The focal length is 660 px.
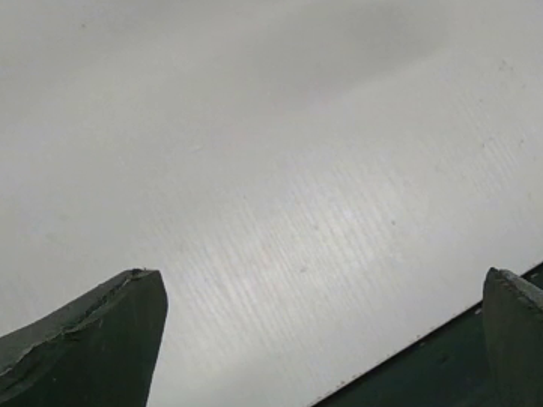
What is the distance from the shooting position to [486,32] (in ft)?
1.361

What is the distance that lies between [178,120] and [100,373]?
0.867 ft

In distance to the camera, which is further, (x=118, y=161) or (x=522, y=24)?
(x=522, y=24)

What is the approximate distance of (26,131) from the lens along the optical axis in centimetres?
35.1

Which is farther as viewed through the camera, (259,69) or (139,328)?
(259,69)

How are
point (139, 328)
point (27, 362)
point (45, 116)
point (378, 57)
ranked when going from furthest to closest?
1. point (378, 57)
2. point (45, 116)
3. point (139, 328)
4. point (27, 362)

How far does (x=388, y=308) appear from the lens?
364 mm

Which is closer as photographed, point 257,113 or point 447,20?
point 257,113

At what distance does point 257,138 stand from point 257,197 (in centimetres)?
3.4

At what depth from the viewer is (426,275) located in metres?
0.372

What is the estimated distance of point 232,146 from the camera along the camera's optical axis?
1.209 feet

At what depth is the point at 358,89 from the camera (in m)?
0.389

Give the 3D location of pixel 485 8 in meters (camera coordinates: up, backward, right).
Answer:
(0.128, -0.418, 0.141)

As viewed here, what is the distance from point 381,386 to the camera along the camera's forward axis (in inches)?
13.92

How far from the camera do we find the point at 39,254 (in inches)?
13.35

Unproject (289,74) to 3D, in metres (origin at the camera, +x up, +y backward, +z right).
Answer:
(0.076, -0.383, 0.011)

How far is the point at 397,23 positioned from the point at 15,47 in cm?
22.1

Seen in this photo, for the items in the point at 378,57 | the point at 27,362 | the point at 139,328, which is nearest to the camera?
the point at 27,362

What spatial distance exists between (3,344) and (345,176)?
28.9 centimetres

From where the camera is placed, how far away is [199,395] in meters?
0.337

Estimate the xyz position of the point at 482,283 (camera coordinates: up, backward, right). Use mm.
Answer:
(-47, -376, 124)

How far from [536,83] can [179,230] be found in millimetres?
247

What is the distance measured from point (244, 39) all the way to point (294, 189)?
0.306 feet
